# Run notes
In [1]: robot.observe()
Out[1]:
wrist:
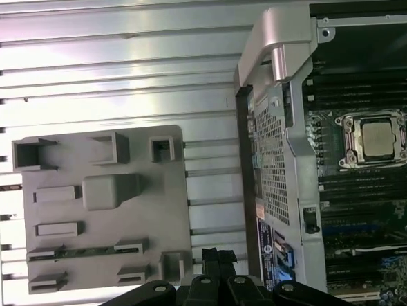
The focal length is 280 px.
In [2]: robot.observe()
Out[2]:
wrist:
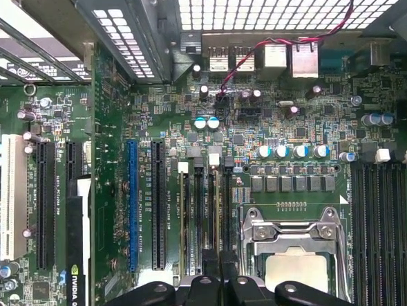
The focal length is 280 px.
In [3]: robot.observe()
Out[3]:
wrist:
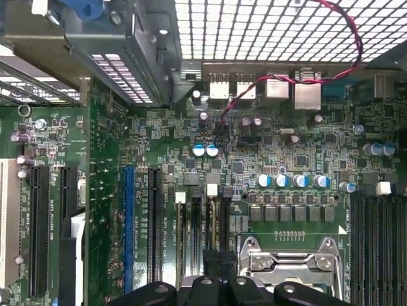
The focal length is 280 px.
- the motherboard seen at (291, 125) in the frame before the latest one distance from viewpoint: 0.201 m
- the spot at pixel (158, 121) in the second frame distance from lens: 0.200 m
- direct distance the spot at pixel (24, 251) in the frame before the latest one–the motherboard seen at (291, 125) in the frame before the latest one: 0.212 m
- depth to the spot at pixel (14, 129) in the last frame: 0.193 m
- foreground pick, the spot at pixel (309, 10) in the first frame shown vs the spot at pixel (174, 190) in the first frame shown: The spot at pixel (309, 10) in the first frame shown
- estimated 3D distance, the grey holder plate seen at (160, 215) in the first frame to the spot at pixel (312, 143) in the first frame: 0.223 m
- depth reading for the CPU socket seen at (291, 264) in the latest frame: 0.189 m
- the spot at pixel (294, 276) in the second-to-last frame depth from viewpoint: 0.188 m
